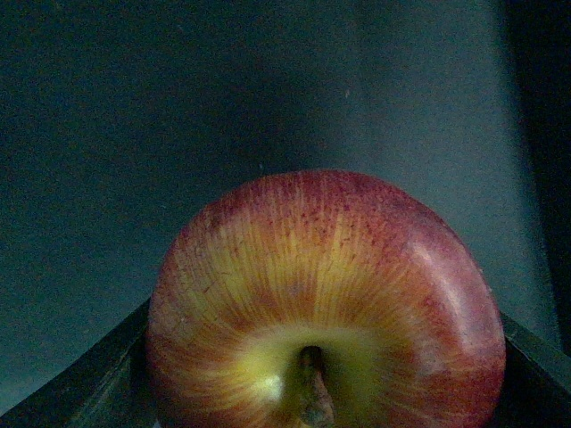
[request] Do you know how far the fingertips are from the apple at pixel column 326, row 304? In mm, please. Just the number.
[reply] 40
